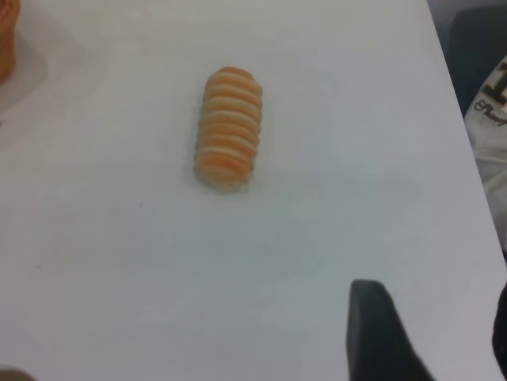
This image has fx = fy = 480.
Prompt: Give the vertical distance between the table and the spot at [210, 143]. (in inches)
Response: 1.6

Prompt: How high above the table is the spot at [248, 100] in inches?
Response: 1.4

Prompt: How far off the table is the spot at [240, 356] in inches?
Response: 0.0

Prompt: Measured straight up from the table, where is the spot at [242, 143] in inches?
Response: 1.5

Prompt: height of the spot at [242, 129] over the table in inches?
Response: 1.6

